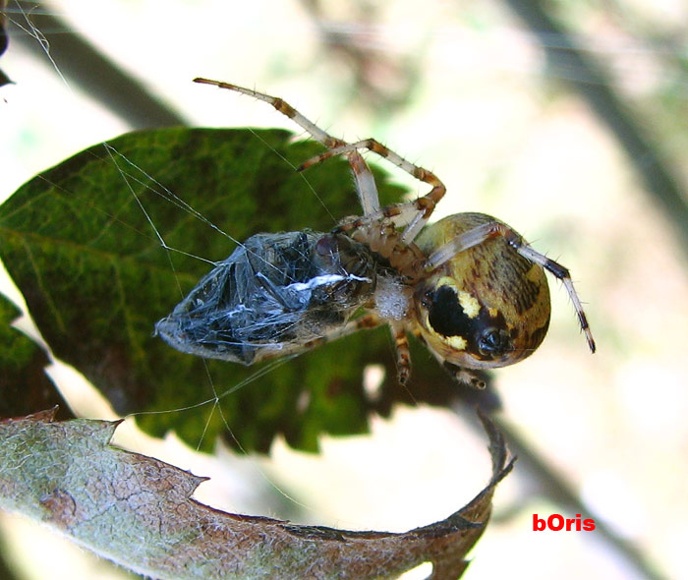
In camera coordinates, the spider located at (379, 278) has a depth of 3.8 centimeters.
